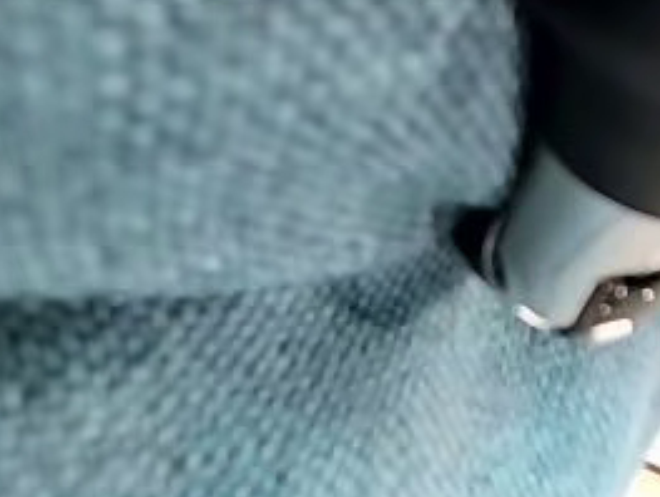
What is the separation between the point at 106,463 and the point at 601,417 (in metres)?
0.079

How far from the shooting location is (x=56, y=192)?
0.070 meters

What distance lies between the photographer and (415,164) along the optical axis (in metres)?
0.079

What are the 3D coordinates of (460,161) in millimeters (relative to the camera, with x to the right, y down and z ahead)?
(14, -9, 81)

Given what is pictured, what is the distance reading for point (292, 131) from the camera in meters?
0.070

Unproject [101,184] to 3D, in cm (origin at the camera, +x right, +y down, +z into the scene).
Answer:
(-1.9, -0.6, 6.9)

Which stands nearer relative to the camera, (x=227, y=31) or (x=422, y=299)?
(x=227, y=31)

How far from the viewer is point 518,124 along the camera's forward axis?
0.080 metres

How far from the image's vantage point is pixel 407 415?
0.326 feet

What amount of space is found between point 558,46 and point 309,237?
32 mm

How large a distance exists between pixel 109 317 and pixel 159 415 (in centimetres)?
1.1

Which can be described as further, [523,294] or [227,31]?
[523,294]

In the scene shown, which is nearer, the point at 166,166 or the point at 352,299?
the point at 166,166

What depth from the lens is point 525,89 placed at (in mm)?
77

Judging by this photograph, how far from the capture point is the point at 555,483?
0.121 m

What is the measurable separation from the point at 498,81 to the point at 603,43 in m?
0.012

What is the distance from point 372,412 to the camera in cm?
9.6

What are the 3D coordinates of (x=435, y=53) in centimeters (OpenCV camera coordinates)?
(1.0, -1.8, 7.0)

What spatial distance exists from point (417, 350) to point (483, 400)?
0.050 ft

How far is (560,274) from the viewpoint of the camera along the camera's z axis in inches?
3.59
